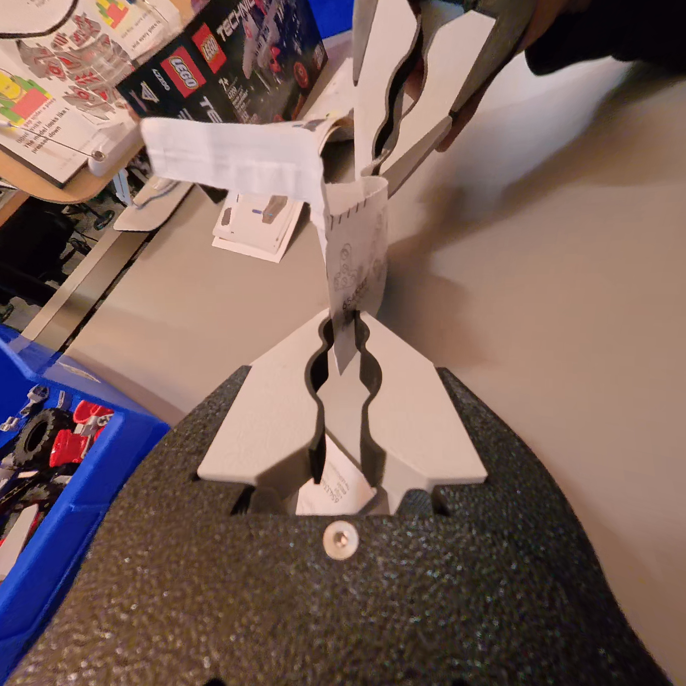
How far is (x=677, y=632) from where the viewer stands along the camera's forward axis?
0.103 meters

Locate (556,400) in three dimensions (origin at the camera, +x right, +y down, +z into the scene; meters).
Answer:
(0.110, 0.030, 0.148)

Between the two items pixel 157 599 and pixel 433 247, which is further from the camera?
pixel 433 247

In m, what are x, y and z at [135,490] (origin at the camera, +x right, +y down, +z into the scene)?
(-0.044, 0.031, 0.061)

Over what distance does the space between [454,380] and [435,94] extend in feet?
0.513

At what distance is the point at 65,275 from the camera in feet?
5.541

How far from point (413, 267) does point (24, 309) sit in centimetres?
340.4

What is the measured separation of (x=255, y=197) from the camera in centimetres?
32.6

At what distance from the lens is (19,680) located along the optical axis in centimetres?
3.9

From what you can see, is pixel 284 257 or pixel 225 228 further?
pixel 225 228

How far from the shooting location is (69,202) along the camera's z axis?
0.335 m

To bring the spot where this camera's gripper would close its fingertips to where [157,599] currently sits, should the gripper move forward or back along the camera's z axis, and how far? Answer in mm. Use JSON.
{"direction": "back", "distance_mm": 109}

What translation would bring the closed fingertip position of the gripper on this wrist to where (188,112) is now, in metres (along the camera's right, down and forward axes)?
(-0.172, -0.241, 0.167)

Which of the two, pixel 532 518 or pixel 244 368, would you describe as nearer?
pixel 532 518

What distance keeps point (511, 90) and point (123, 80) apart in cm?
38.0

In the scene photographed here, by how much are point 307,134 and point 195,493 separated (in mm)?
121

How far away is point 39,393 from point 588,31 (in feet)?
1.966

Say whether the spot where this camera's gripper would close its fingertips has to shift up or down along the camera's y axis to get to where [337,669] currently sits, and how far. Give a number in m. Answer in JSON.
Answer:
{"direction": "down", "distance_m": 0.057}

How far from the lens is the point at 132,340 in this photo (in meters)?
0.329

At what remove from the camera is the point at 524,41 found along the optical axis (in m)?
0.174

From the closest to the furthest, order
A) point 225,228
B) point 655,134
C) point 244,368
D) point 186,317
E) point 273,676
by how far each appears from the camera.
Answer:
1. point 273,676
2. point 244,368
3. point 655,134
4. point 186,317
5. point 225,228

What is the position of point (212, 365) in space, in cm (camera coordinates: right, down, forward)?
(-11.8, 2.0, 26.0)

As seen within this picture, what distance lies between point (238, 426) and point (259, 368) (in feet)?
0.080

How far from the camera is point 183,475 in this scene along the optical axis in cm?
6.4

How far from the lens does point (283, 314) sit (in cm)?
25.4

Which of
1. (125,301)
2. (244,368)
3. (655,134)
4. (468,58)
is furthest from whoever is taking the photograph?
(125,301)

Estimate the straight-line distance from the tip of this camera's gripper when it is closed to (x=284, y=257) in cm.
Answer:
16.6
